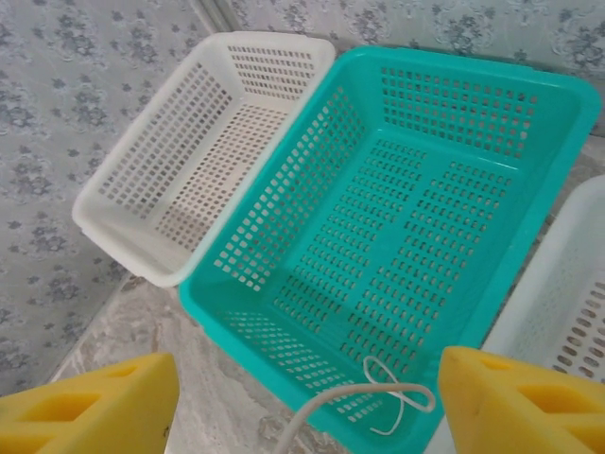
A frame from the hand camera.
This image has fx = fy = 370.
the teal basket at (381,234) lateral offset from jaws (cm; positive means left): -8.9
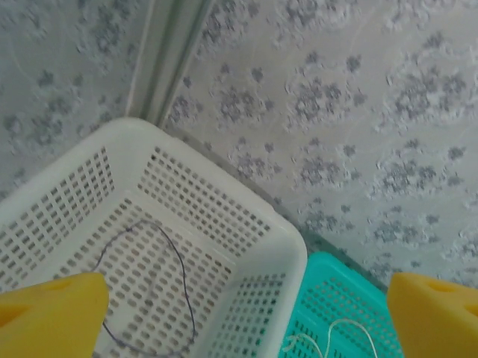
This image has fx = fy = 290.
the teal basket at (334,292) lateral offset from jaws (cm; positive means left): -11.4
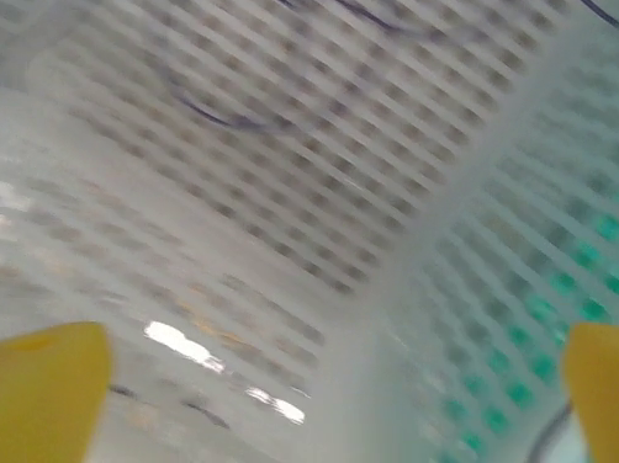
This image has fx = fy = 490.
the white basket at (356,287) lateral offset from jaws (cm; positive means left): -1.0
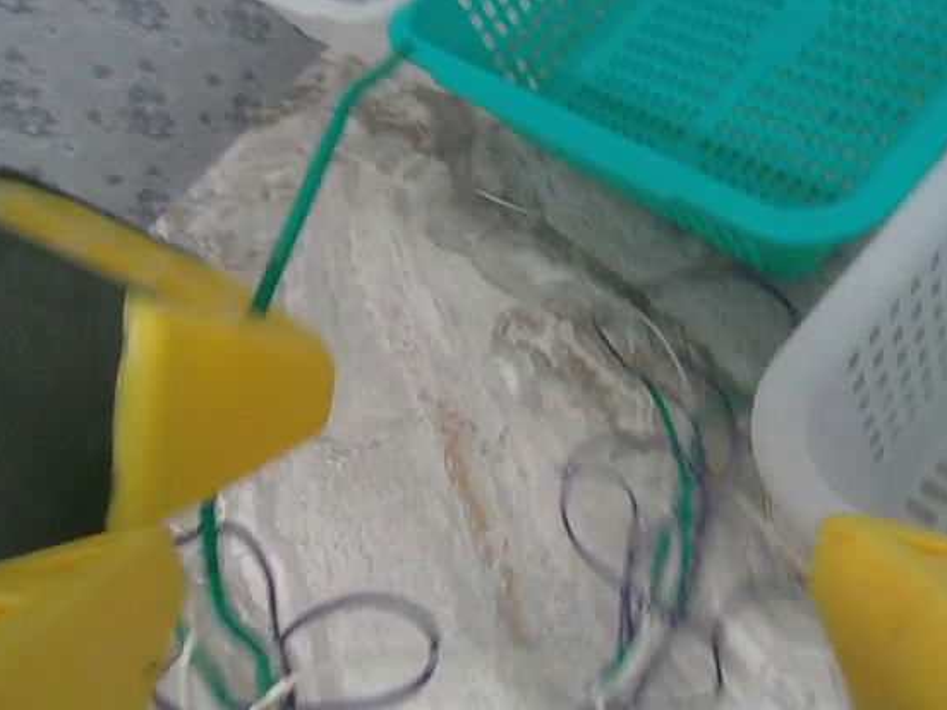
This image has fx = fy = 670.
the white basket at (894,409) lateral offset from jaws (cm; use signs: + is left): -14.5
